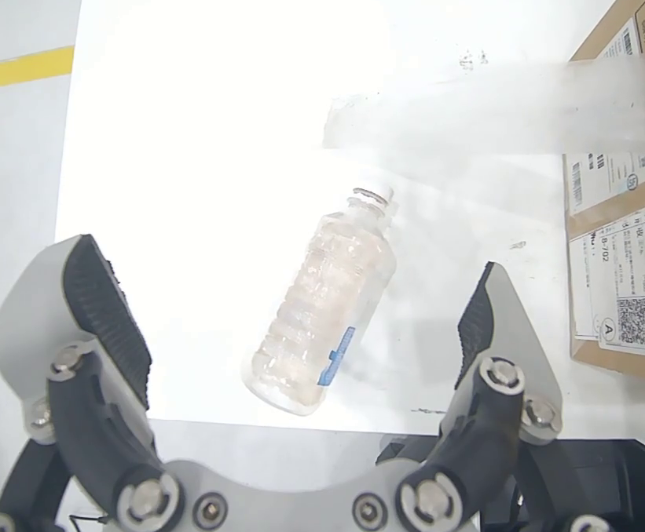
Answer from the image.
Quick one: the surface at [355, 296] or the surface at [233, 64], which is farther out from the camera? surface at [233, 64]
is the table near [247, 25] more distant from the lens than the surface at [276, 453] No
i need the depth for the surface at [309, 197]
Give it in inches. Just the number. 13.1
